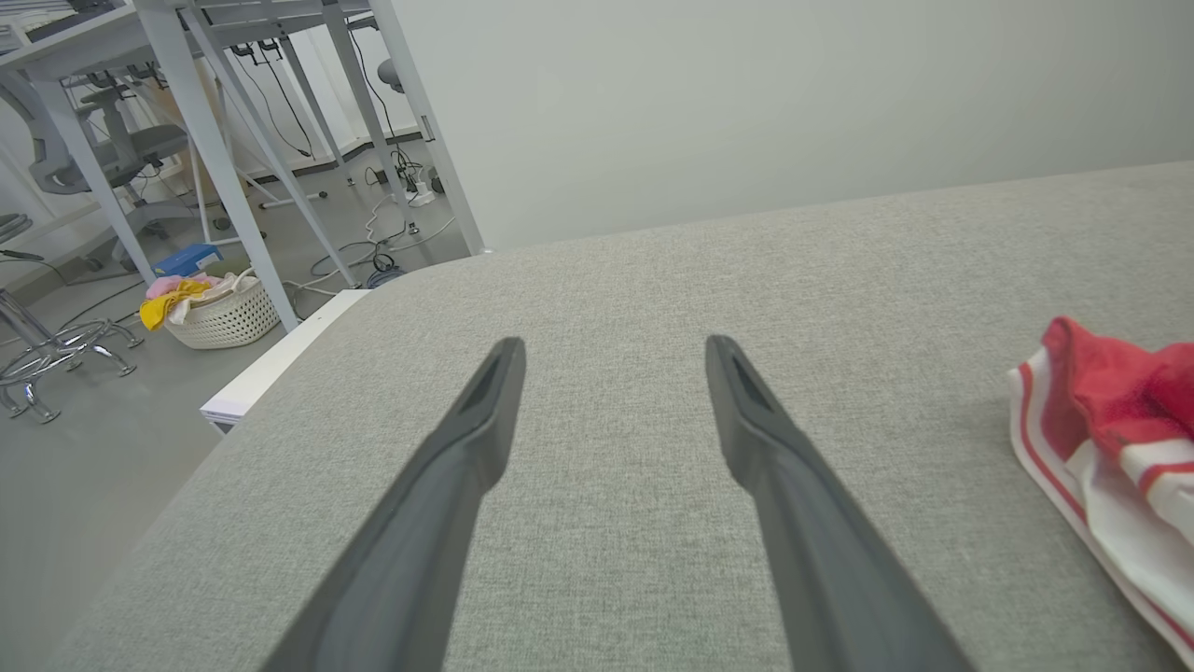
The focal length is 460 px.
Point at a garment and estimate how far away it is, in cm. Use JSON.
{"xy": [192, 287], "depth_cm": 119.4}
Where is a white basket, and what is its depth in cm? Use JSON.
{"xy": [226, 323], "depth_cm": 114.3}
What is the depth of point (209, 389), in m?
1.10
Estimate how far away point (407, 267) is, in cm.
140.5
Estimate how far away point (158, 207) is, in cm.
214.7
